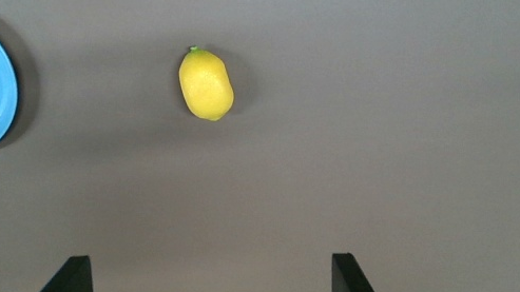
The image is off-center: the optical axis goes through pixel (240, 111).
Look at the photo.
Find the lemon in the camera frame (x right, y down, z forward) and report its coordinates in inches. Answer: (-1.7, -1.6, 18.6)
